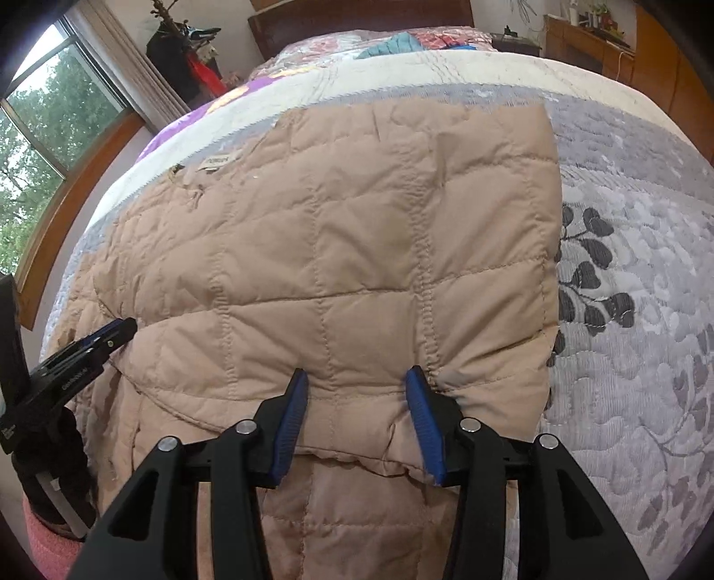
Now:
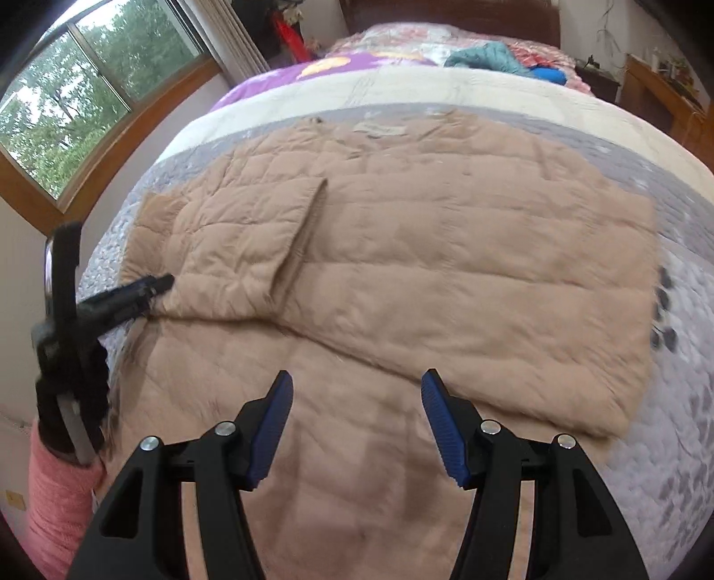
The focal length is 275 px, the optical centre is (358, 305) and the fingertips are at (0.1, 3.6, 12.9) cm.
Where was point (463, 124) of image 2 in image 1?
[290, 124]
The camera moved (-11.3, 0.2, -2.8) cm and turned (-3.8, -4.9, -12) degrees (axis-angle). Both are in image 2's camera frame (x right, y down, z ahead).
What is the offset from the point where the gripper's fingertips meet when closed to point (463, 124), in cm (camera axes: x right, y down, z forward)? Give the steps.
In image 1: (290, 124)
Lens distortion: too large to triangulate
Depth ≈ 22.2 cm
Right of the camera ≈ 10.7 cm
Down from the camera ≈ -18.5 cm
Offset = (right, down, depth) - fingertips = (10.7, -18.5, 22.2) - (0.1, 3.6, 12.9) = (10.6, -22.1, 9.3) cm
If I closed now, would that point be between the fingertips? no
